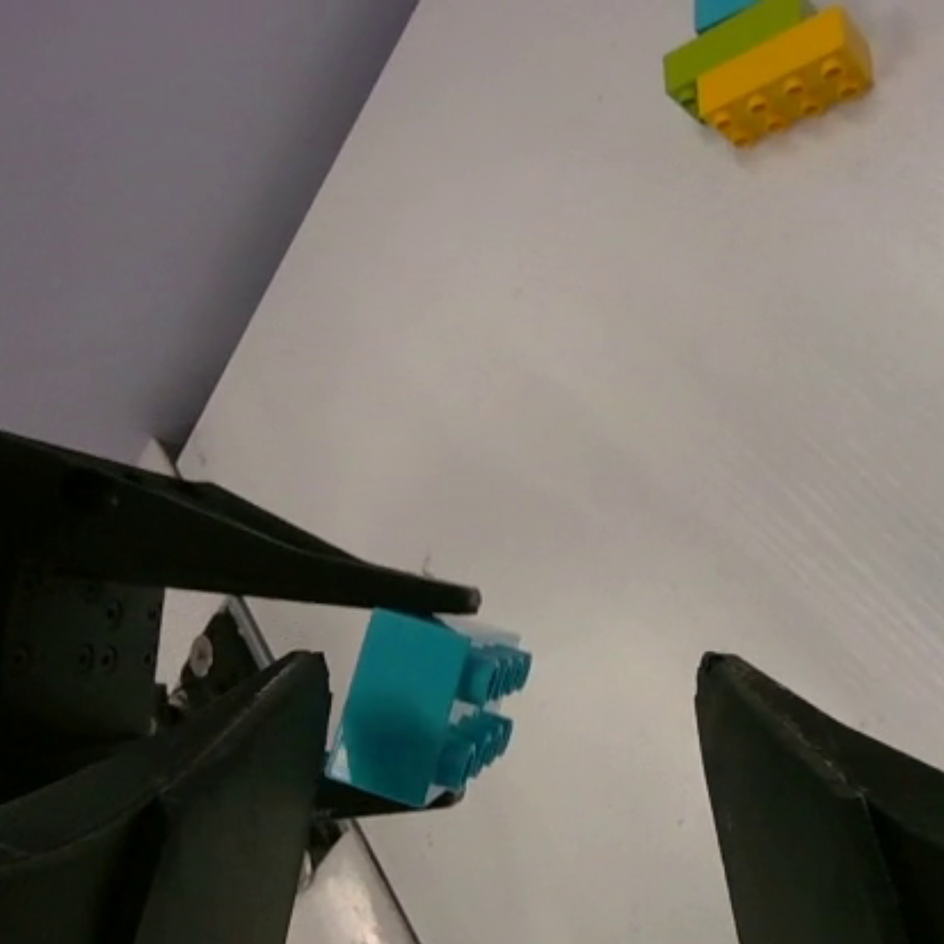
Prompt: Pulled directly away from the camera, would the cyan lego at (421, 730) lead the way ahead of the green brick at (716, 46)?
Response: No.

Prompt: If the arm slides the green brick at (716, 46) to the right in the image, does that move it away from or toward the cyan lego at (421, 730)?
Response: Away from.

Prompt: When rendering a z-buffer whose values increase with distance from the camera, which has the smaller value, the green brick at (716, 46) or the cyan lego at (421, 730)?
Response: The cyan lego.

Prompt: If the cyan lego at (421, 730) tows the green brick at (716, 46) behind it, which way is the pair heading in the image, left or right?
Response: Left.

